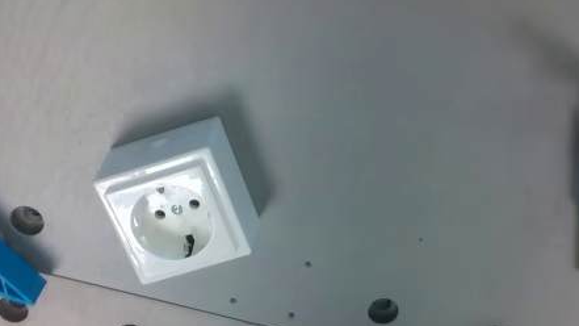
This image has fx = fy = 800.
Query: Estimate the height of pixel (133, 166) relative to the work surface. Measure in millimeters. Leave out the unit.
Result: 40
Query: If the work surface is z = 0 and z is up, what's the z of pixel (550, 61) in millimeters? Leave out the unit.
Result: 0
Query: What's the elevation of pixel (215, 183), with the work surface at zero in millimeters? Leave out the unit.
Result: 44
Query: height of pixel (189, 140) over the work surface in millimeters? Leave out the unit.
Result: 25
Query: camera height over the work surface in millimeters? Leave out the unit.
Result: 402
